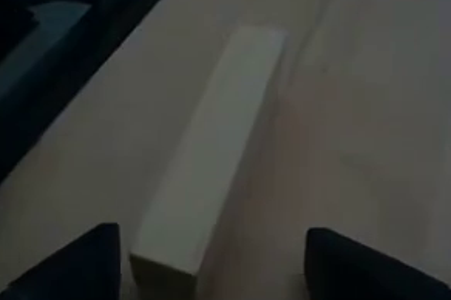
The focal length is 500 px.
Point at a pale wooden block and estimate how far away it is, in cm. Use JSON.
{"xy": [169, 255], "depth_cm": 9.2}
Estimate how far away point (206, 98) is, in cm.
11.5
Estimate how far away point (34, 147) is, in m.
0.141
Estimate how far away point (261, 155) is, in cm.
13.5
